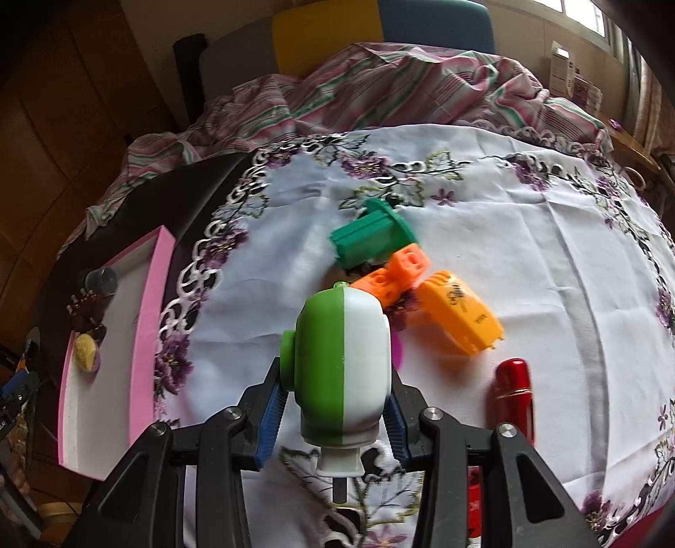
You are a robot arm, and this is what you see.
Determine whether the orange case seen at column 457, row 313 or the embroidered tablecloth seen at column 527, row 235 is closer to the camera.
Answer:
The orange case.
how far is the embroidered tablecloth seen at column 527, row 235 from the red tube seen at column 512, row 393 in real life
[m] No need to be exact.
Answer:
About 0.17 metres.
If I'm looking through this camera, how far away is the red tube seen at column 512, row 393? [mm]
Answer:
About 122 millimetres.
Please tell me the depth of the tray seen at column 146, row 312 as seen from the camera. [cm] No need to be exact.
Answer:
About 21 centimetres.
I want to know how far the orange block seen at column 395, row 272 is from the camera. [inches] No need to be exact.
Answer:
About 7 inches.
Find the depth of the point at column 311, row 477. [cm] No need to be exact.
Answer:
About 13 centimetres.
